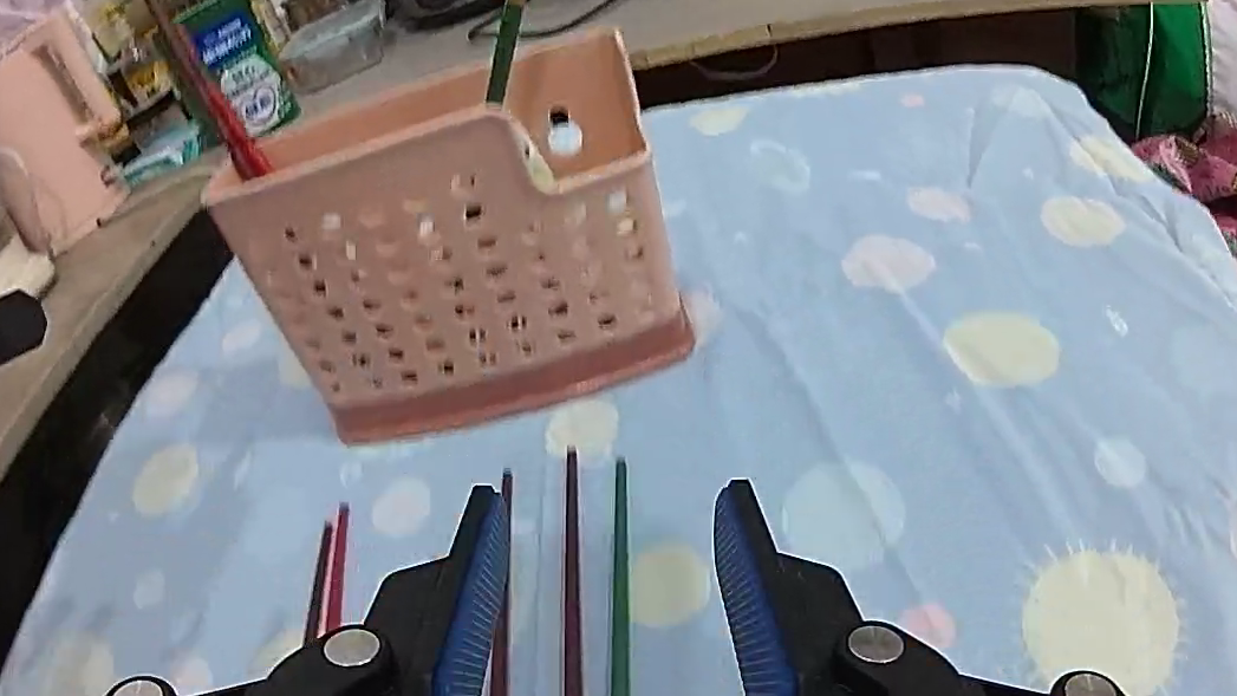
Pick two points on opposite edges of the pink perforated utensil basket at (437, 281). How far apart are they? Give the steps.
Real size ≈ 15.8 cm
Edge pixels: (404, 88), (496, 416)
Size in pixels = sqrt((496 - 404)^2 + (416 - 88)^2) = 341 px
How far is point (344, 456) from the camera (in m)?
0.348
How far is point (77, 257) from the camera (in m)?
0.628
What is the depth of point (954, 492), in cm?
24.9
